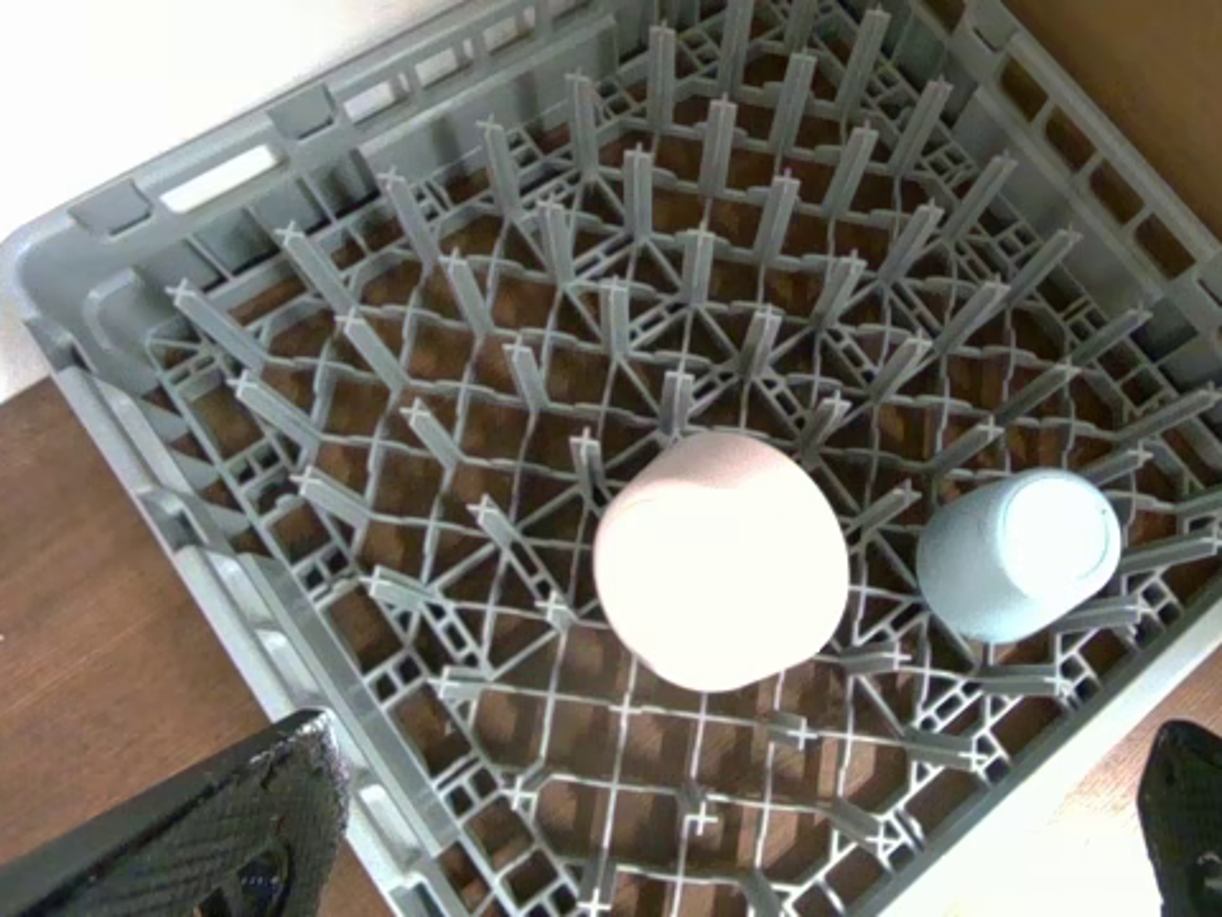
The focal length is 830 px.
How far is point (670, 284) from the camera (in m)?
0.487
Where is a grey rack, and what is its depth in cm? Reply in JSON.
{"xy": [617, 225], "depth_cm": 49.2}
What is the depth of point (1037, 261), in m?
0.471
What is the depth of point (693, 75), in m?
0.496
